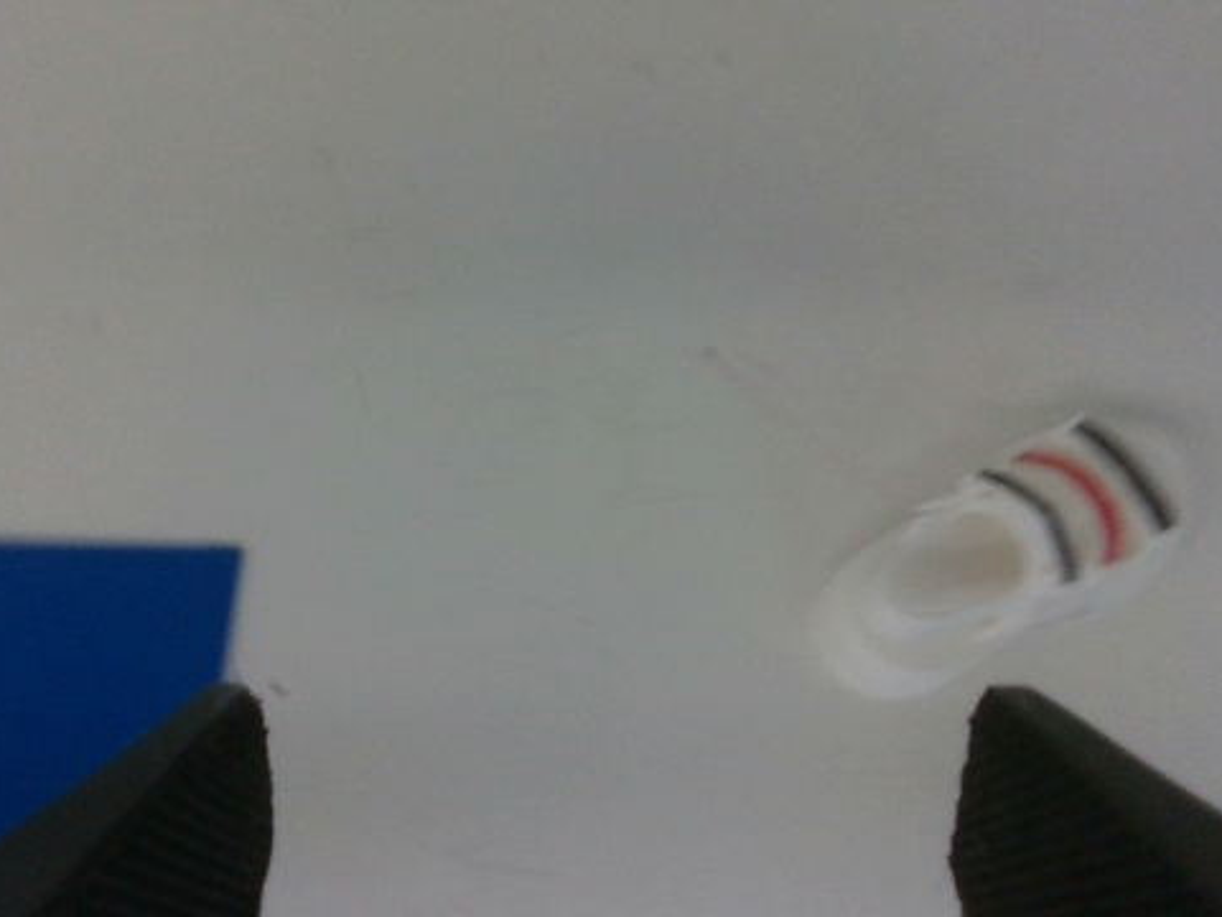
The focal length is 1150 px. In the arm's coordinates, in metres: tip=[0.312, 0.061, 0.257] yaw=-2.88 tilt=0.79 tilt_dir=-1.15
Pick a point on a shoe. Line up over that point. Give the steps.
Shoe: at (1006, 554)
Going straight down, the gripper lands at: (711, 910)
Gap right in the image ≈ 0.093 m
Gap up in the image ≈ 0.095 m
Image right, in the arm's axes = (cos(yaw), sin(yaw)) = (cos(-2.88), sin(-2.88)) = (-0.966, -0.259)
Image up, in the arm's axes = (-sin(yaw), cos(yaw)) = (0.259, -0.966)
Move = gap right × image right + gap up × image up = 0.093 × (-0.966, -0.259) + 0.095 × (0.259, -0.966) = (-0.065, -0.116) m
New position = tip + move = (0.312, 0.061) + (-0.065, -0.116) = (0.247, -0.055) m
Distance to move = √((-0.065)² + (-0.116)²) = 0.133 m
Lined up already (within 0.02 m)? 0.133 ≥ 0.02, so no
